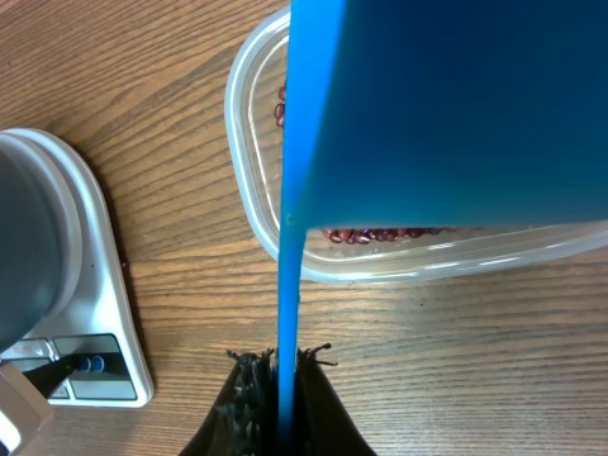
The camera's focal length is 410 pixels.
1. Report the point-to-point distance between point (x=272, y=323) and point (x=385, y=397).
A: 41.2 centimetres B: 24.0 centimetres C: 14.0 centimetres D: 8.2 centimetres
D
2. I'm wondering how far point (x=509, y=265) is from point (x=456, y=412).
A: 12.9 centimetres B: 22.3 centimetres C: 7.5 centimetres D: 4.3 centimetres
A
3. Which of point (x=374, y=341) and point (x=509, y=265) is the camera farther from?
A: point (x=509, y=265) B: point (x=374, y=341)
B
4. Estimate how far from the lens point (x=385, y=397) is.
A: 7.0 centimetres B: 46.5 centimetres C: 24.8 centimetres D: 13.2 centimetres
C
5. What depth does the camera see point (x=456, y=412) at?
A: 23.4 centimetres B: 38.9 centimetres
A
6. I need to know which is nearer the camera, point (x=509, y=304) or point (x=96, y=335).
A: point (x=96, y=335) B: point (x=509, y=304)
B
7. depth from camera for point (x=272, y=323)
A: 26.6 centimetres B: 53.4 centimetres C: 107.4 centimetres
A
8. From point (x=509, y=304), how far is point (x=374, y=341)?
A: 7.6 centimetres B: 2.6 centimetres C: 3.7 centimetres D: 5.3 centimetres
A
